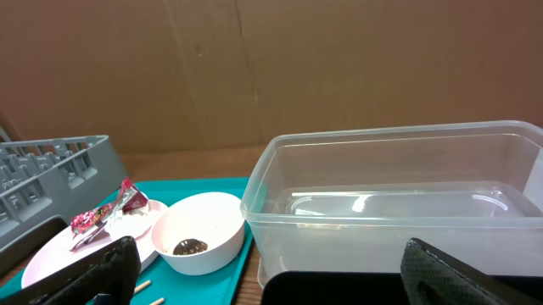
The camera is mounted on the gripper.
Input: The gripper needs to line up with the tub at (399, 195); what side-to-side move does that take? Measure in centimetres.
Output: 18.6 centimetres right to line up with the tub at (399, 195).
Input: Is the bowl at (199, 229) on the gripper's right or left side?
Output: Left, as far as I can tell.
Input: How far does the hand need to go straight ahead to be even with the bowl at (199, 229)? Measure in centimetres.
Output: Still 22.4 centimetres.
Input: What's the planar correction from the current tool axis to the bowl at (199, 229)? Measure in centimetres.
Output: The alignment correction needed for the bowl at (199, 229) in the gripper's frame is 9.6 centimetres left and 18.1 centimetres down.
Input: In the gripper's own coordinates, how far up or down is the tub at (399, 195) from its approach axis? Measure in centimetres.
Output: For the arm to point straight at the tub at (399, 195), its up/down shift in the gripper frame is 15.2 centimetres down.
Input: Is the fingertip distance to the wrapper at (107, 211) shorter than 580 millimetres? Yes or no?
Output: yes
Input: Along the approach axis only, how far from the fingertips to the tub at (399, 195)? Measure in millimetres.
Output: It's 264 millimetres.
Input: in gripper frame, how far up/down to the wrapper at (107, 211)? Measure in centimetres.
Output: For the arm to point straight at the wrapper at (107, 211), its up/down shift in the gripper's own frame is 17.0 centimetres down.
